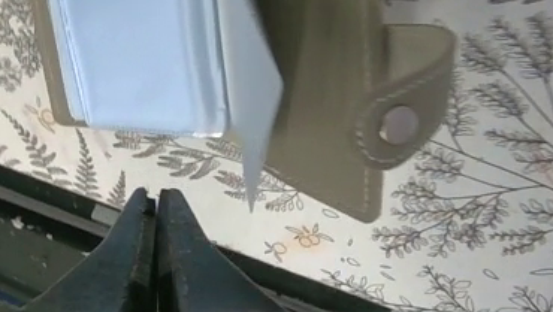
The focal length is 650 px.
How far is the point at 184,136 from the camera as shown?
0.846 feet

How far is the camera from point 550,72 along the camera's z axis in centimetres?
21.6

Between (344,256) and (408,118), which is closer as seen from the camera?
(408,118)

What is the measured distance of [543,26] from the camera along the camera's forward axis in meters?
0.210

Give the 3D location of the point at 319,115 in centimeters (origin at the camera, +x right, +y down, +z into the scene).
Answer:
(1.2, -1.2, 20.0)

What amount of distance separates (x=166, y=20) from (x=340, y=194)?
88 mm

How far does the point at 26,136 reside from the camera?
298mm

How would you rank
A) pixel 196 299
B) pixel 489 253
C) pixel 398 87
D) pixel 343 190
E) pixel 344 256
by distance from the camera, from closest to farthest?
pixel 196 299 < pixel 398 87 < pixel 343 190 < pixel 489 253 < pixel 344 256

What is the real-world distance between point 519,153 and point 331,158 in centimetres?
6.8

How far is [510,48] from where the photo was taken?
0.215m

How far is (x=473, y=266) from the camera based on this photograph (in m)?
0.259

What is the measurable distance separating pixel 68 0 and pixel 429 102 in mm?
145

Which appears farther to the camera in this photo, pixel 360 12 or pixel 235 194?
pixel 235 194

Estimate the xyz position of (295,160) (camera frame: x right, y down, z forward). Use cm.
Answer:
(0.5, 0.1, 21.7)

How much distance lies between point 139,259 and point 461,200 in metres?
0.170

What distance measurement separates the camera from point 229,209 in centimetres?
28.1

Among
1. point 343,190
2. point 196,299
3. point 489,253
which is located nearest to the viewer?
point 196,299

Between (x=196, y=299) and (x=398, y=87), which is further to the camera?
(x=398, y=87)

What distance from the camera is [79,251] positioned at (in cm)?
32.3

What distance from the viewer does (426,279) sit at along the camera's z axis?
268 mm

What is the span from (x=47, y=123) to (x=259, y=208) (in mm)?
106

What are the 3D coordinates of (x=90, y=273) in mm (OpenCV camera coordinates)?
(-27, 17, 92)

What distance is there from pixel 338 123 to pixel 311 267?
0.340ft
